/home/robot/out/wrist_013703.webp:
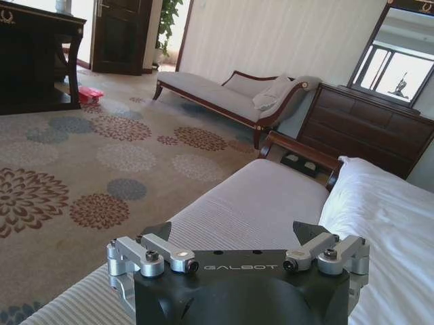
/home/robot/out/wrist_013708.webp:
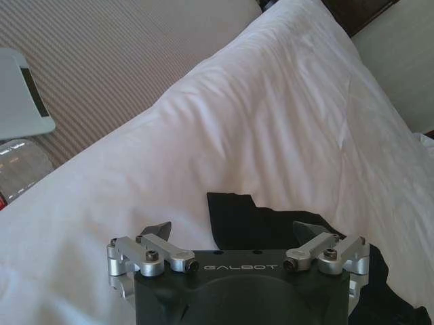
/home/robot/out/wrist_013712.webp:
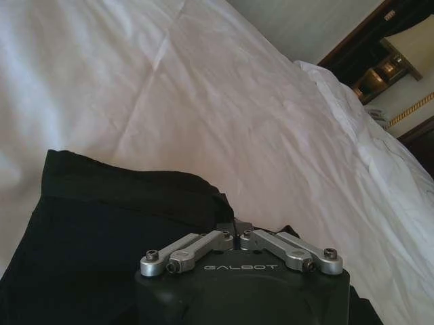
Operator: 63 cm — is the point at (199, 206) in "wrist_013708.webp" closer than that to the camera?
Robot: Yep.
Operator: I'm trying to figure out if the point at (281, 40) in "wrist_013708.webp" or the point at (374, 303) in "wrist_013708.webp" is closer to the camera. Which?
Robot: The point at (374, 303) in "wrist_013708.webp".
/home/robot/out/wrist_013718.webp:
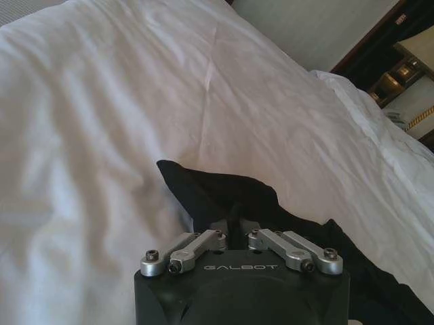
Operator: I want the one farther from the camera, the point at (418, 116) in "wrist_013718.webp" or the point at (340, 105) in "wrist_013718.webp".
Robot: The point at (418, 116) in "wrist_013718.webp".
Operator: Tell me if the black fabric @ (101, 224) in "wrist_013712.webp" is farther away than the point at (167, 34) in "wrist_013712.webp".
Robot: Nope.
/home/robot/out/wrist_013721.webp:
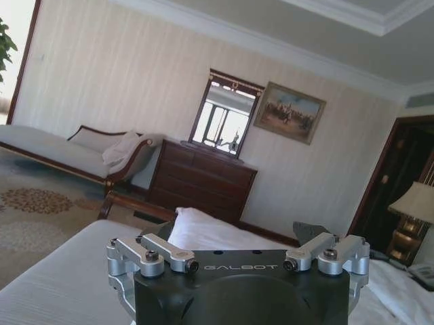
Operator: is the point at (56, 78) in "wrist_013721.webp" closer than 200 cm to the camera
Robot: Nope.
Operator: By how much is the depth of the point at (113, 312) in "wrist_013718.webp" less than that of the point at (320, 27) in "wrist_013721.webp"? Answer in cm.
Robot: 250 cm.
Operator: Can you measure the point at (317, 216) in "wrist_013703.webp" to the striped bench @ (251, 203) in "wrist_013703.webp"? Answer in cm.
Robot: 31 cm.
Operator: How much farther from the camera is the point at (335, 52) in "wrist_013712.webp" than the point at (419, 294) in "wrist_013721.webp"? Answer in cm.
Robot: 167 cm.
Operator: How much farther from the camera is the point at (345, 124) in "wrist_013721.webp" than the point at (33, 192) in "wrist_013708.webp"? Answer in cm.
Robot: 332 cm.
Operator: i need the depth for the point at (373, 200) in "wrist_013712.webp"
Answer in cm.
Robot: 79 cm.
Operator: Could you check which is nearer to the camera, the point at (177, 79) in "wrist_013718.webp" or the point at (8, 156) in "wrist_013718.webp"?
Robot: The point at (8, 156) in "wrist_013718.webp".
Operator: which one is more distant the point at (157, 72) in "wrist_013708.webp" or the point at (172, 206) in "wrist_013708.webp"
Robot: The point at (157, 72) in "wrist_013708.webp".
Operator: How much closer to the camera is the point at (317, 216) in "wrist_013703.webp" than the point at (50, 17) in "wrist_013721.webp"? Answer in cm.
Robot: 226 cm.
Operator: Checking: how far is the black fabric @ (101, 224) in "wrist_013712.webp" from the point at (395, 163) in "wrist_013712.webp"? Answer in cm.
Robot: 111 cm.
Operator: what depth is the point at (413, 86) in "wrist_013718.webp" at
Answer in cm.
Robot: 228 cm.
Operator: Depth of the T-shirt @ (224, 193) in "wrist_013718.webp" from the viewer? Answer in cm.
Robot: 34 cm.
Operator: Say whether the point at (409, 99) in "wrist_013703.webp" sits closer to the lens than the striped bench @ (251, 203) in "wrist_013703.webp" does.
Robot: Nope.
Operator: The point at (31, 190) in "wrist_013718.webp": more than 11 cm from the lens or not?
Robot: Yep.
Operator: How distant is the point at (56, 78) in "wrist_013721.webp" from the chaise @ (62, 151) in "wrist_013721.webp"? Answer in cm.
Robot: 125 cm.
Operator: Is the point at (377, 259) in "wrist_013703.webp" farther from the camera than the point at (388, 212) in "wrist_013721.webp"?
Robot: Nope.
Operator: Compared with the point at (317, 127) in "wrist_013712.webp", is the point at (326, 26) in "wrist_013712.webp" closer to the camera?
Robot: Nope.
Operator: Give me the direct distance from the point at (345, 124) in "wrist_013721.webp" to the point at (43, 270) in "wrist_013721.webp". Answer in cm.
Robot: 359 cm.
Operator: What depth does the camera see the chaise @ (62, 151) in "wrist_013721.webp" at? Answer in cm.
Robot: 293 cm.
